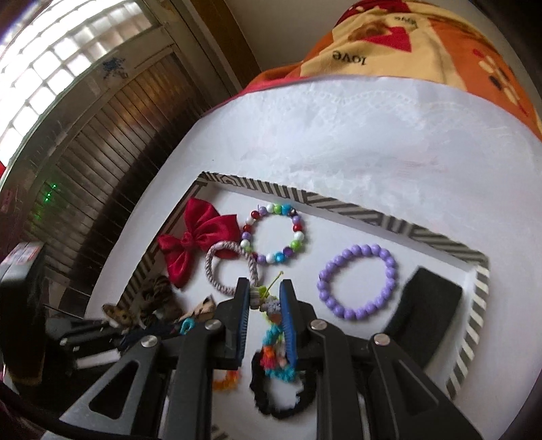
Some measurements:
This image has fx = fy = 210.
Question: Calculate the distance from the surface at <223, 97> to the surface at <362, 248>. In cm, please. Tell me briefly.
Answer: Going straight from the surface at <223, 97> to the surface at <362, 248> covers 62.0 cm.

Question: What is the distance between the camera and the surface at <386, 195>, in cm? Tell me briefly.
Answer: The surface at <386, 195> sits 18.6 cm from the camera.

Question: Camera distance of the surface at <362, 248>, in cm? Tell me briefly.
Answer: From the lens, the surface at <362, 248> is about 16.6 cm away.

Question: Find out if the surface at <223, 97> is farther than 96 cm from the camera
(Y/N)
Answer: N

